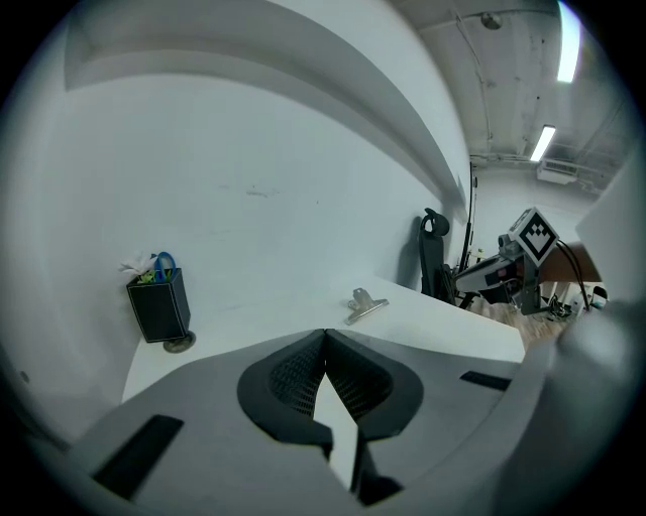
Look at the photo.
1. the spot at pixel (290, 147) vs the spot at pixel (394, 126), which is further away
The spot at pixel (394, 126).
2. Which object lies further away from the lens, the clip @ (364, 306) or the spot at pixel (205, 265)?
The clip @ (364, 306).
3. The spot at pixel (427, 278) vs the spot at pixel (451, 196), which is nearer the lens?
The spot at pixel (427, 278).
